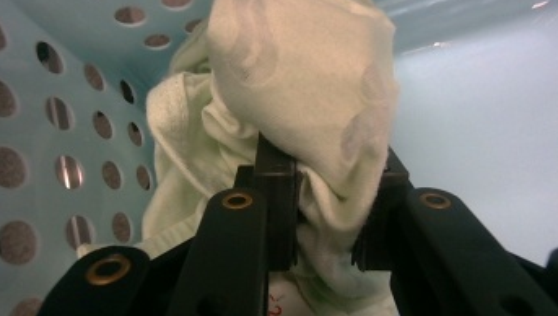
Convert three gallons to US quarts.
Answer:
12 quarts
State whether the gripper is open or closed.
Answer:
The gripper is mostly closed, with its fingers pinching what is between them.
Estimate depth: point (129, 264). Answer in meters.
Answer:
About 0.063 m
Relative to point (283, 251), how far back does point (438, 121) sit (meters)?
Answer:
About 0.042 m
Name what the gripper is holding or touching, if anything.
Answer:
A pale, whitish-green piece of fabric.
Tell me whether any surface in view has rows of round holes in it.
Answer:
Yes, the light blue wall on the left has rows of round holes.
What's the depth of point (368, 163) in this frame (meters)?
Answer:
About 0.082 m
